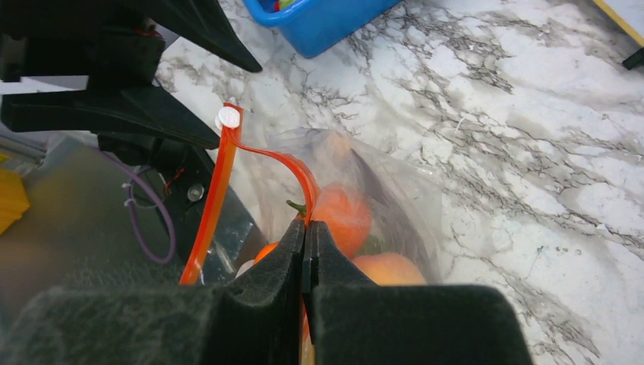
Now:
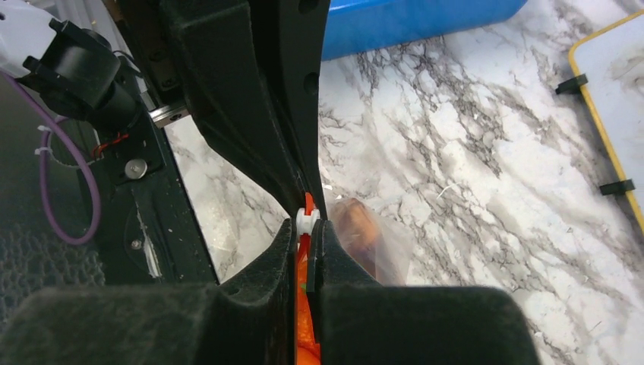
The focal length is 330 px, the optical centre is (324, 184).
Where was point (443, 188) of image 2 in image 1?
[459, 122]
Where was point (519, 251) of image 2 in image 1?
[554, 153]
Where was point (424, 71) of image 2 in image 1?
[411, 28]
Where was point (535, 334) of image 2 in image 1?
[597, 228]
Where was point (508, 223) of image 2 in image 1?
[534, 132]
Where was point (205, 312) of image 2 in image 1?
on the gripper
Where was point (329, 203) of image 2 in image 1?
[356, 171]
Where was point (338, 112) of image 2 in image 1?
[343, 91]
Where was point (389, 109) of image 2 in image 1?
[387, 71]
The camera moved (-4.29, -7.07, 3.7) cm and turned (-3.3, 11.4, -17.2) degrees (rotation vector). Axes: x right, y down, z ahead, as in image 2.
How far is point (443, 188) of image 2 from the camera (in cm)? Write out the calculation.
In image 1: (459, 122)
Lens distortion: small
Corrected for the turn = (459, 122) rotated by (3.3, -11.4, 17.2) degrees = (403, 138)
Shift in y = 138 - 188 = -50 px
Pixels from centre = 138 - 184 = -46 px
Depth = (focal length * move down - pixels from centre * move ahead) / shift = (330 * (-7.07) - (-46) * 3.7) / (-50) = (-2333.1 - (-170.2)) / (-50) = -2162.9 / (-50) = 43.3 cm
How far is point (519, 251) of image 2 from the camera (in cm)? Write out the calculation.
In image 1: (554, 153)
Lens distortion: small
Corrected for the turn = (554, 153) rotated by (3.3, -11.4, 17.2) degrees = (470, 191)
Shift in y = 191 - 251 = -60 px
Pixels from centre = 191 - 184 = 7 px
Depth = (focal length * move down - pixels from centre * move ahead) / shift = (330 * (-7.07) - 7 * 3.7) / (-60) = (-2333.1 - 25.9) / (-60) = -2359 / (-60) = 39.3 cm
